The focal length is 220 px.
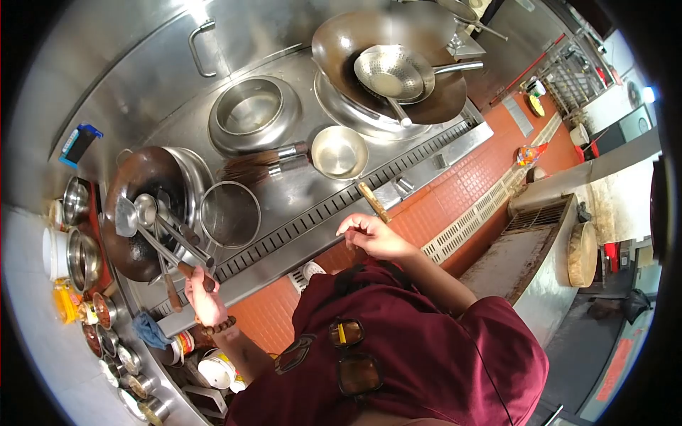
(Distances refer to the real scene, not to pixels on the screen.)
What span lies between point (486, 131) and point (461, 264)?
1.022 m

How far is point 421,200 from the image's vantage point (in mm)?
1516

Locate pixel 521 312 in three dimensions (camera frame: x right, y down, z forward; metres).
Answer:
(0.782, 0.427, 0.580)

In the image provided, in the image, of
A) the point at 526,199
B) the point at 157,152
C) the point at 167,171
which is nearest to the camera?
the point at 157,152

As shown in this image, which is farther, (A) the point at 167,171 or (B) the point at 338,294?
(A) the point at 167,171

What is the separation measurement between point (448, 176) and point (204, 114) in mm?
1697

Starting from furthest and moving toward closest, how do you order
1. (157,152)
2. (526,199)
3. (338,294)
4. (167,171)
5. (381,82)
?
(526,199) → (381,82) → (167,171) → (157,152) → (338,294)

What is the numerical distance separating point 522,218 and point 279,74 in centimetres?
198.7

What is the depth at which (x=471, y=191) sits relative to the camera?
5.310ft

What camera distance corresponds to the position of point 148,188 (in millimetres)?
623

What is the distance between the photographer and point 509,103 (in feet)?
6.307

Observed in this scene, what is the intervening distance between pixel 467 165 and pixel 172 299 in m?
2.102

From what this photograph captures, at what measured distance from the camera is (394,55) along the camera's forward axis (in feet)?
2.420

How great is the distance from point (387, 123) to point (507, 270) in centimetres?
100.9

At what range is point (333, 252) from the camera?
1470 mm

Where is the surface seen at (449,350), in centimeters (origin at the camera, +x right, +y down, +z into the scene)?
(12.8, 15.6, 18.0)

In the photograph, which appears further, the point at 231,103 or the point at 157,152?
the point at 231,103

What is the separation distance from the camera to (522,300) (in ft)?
2.018

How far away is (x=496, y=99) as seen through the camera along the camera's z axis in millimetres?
1434

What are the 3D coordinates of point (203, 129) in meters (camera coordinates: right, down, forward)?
(-0.531, -0.327, 0.731)

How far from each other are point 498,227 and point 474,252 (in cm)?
35.4

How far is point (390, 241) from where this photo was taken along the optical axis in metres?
0.393

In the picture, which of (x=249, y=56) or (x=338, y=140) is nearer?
(x=338, y=140)
